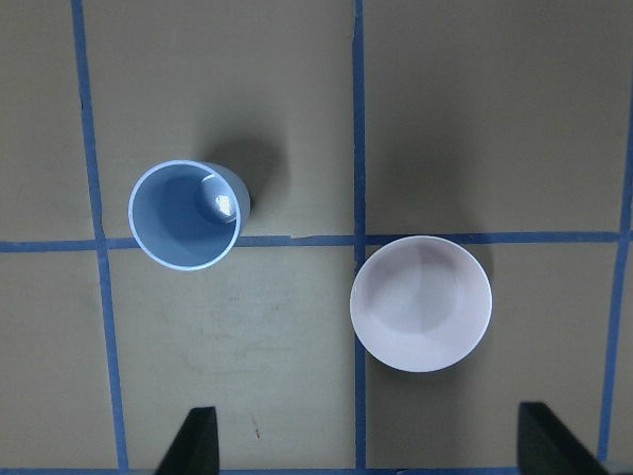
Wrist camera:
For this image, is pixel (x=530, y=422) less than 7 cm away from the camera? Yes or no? no
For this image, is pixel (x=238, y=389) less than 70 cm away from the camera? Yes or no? yes
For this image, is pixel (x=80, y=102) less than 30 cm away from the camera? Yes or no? no
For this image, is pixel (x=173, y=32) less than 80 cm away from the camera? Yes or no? yes
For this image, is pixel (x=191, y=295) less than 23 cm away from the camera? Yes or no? no
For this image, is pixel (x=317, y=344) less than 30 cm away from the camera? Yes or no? no
